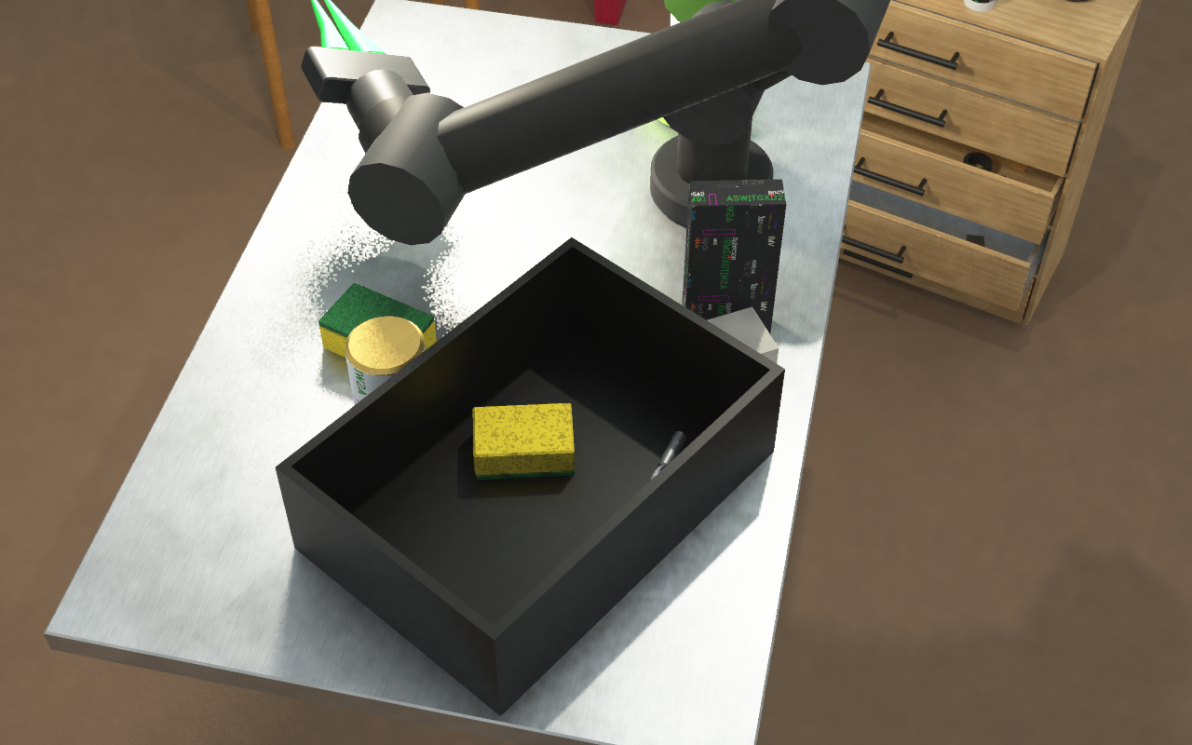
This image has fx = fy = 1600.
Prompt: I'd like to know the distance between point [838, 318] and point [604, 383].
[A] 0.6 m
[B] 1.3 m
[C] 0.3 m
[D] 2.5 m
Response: B

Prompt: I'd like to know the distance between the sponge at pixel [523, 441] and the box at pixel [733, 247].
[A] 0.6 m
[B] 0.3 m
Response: B

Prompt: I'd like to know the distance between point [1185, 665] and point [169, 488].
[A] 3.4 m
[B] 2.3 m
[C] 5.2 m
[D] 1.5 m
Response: D

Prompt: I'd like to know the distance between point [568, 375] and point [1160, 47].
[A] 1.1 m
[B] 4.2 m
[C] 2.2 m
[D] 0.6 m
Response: C

